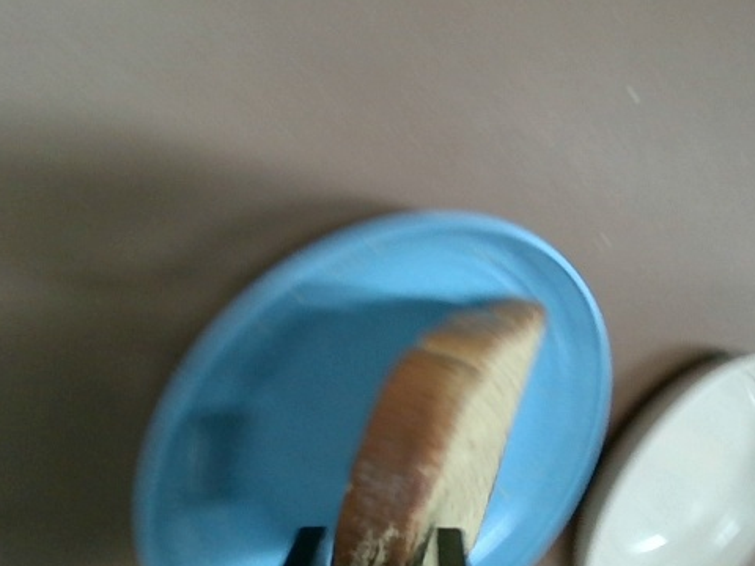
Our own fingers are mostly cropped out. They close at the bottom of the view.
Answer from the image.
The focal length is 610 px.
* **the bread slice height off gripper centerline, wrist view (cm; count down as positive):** -4
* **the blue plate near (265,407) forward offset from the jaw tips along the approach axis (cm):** 5
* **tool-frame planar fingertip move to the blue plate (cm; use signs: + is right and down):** (-4, -3)
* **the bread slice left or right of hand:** right
